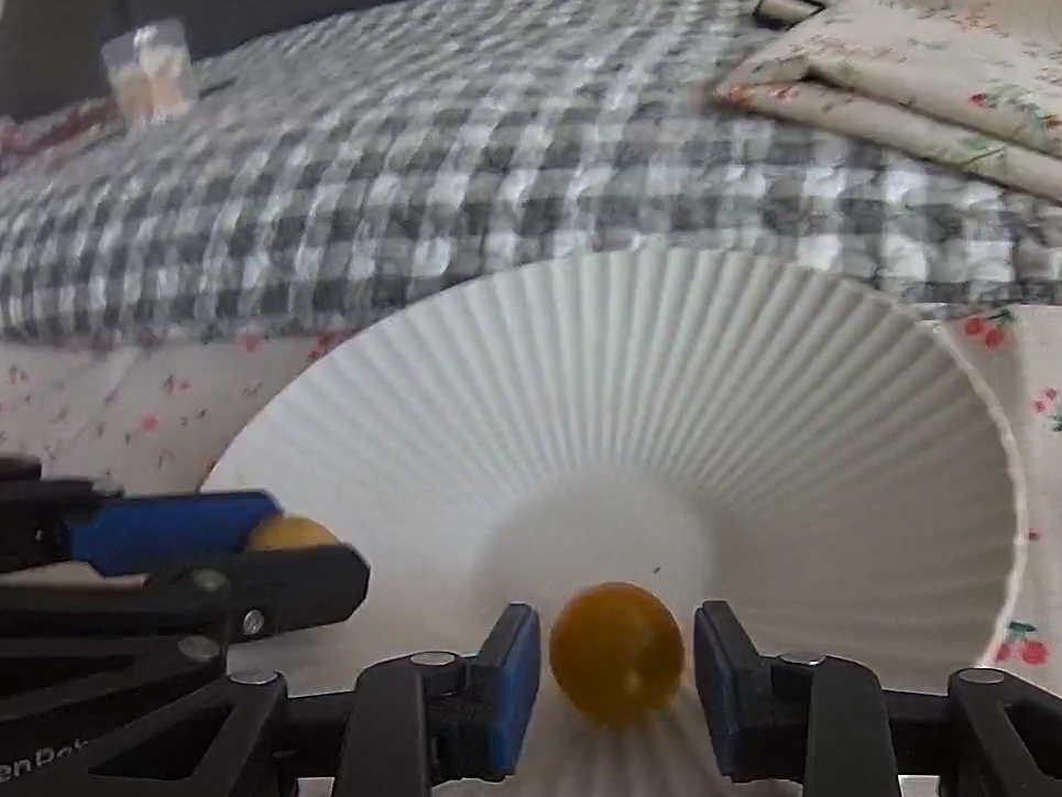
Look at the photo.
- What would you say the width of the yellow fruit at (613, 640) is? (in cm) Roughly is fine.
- 2 centimetres
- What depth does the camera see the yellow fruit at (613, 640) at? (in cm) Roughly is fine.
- 14 centimetres
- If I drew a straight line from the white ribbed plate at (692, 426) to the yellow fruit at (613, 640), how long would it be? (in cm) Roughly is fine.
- 11 centimetres
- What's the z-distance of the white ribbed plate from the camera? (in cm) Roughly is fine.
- 24 centimetres
